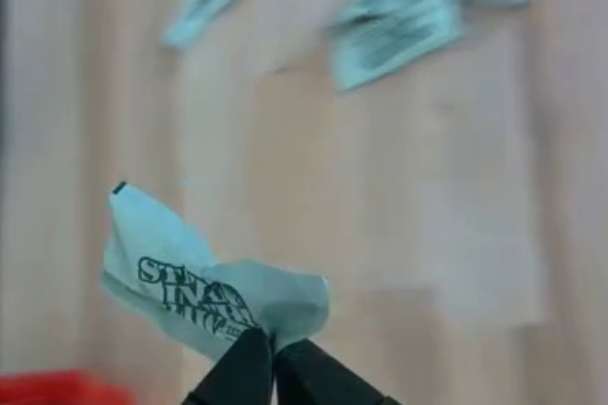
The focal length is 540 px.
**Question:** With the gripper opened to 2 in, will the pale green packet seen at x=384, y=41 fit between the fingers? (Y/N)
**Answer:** Y.

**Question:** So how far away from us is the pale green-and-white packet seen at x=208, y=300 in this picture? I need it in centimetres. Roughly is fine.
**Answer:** 12 cm.

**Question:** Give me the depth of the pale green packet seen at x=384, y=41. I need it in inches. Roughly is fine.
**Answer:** 11 in.

